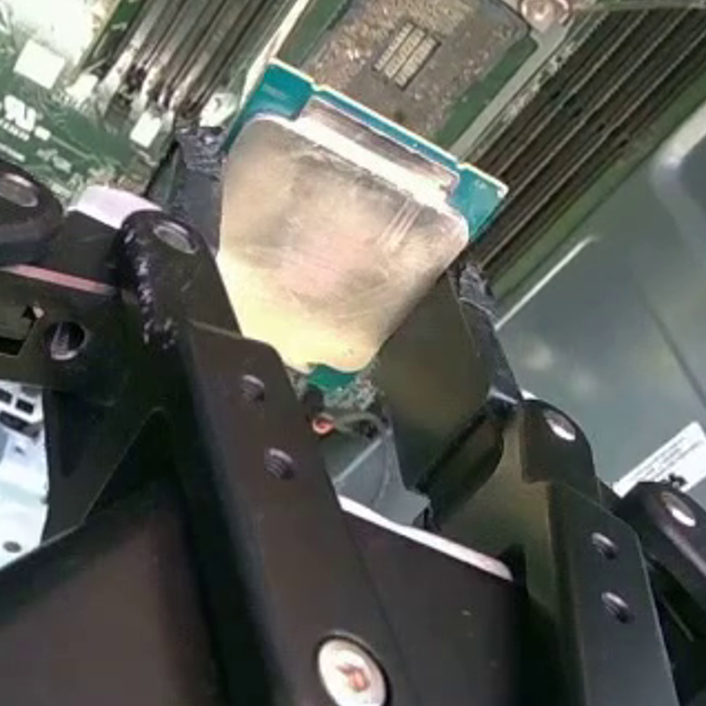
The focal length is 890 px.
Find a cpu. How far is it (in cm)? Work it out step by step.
Pixel: (336, 216)
Endpoints: (221, 176), (423, 288)
Span in pixels = √((423 − 221)² + (288 − 176)²) = 231 px
Real span ≈ 4.0 cm
Distance = focal length × real span / span in pixels = 890 × 4.0 / 231 = 15.4 cm
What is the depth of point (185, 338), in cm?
9.1
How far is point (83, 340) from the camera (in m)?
0.108
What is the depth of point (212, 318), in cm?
9.9
